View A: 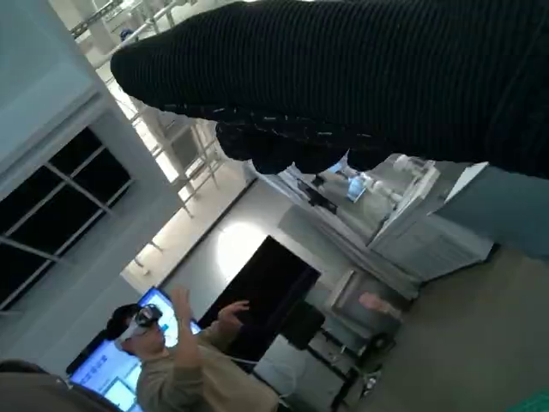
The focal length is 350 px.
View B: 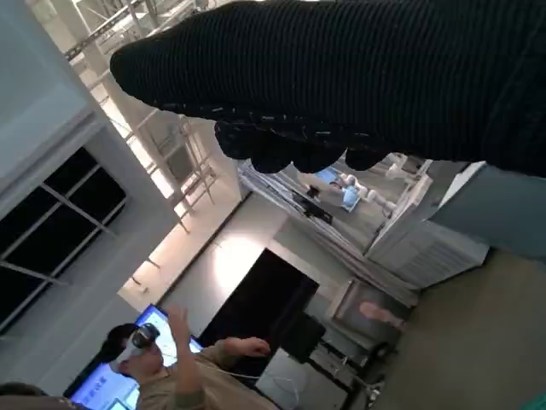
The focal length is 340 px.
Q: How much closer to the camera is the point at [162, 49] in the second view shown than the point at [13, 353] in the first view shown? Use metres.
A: 1.92 metres
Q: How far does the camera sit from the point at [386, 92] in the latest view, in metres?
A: 0.06 metres
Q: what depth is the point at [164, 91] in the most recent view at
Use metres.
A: 0.08 metres
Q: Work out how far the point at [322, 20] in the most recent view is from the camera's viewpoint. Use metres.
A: 0.06 metres
